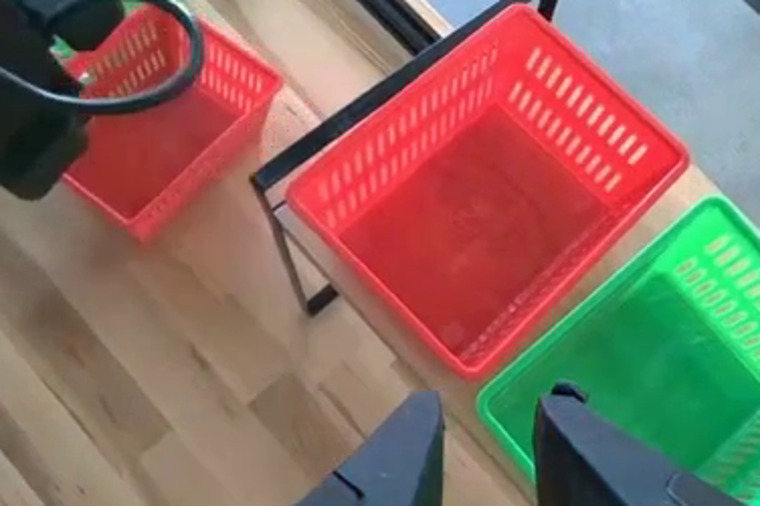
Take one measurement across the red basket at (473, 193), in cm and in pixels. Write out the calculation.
Real span: about 15.2 cm
Edge pixels: (377, 290), (597, 70)
Span in the image = sqrt((597 - 377)^2 + (290 - 70)^2) = 311 px
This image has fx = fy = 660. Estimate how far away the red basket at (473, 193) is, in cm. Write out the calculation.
Distance = focal length * real span / span in the image = 660 * 15.2 / 311 = 32.3 cm
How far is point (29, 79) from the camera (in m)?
0.272
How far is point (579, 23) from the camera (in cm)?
169.7
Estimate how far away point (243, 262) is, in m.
0.479
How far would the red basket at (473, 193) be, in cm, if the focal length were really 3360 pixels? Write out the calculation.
Distance = focal length * real span / span in the image = 3360 * 15.2 / 311 = 164.2 cm
